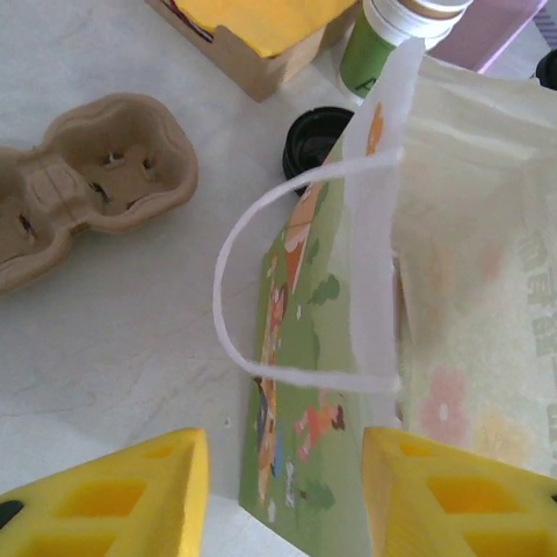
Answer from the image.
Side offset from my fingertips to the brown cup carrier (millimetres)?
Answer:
Estimate: 219 mm to the left.
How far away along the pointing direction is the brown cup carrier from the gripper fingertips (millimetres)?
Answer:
Estimated 276 mm.
